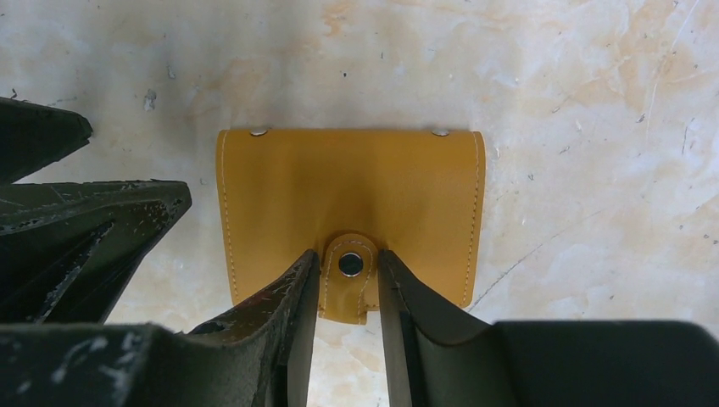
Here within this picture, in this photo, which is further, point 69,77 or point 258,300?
point 69,77

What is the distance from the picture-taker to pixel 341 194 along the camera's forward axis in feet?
0.469

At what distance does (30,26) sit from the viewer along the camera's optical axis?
0.147 metres

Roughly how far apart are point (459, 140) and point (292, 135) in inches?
2.58

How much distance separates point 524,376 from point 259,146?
0.125 meters

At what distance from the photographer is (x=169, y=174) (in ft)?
0.525

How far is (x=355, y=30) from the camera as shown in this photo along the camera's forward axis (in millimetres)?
146

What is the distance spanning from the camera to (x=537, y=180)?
0.520 feet

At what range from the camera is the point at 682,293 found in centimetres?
17.0

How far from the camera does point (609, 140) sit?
154mm

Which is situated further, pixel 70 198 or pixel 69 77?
pixel 69 77

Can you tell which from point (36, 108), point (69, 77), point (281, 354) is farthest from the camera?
point (69, 77)

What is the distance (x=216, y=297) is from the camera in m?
0.173

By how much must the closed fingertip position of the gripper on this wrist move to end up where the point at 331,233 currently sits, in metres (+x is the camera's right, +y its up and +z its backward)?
(-0.008, 0.009, 0.002)

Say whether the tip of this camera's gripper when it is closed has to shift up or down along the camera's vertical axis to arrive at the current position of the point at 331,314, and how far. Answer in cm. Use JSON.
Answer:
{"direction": "down", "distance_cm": 2.5}

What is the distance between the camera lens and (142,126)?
155mm

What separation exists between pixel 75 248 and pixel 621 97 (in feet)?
0.661

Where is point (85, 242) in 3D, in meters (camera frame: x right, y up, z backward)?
(-0.077, -0.010, -0.102)

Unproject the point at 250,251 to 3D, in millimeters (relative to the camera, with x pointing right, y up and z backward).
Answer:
(-45, -19, -150)

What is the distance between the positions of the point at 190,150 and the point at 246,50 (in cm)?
4.9

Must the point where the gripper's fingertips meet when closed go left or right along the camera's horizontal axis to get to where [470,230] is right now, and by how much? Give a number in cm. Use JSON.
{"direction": "right", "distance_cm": 4.9}

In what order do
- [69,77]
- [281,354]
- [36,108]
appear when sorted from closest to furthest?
[281,354] → [36,108] → [69,77]

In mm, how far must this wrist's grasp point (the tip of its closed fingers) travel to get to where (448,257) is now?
40

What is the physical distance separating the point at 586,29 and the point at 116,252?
7.52 inches

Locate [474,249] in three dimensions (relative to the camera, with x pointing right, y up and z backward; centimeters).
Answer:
(4.7, -1.8, -15.1)

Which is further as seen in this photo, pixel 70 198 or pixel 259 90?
pixel 259 90

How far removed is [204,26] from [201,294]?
11.8 centimetres
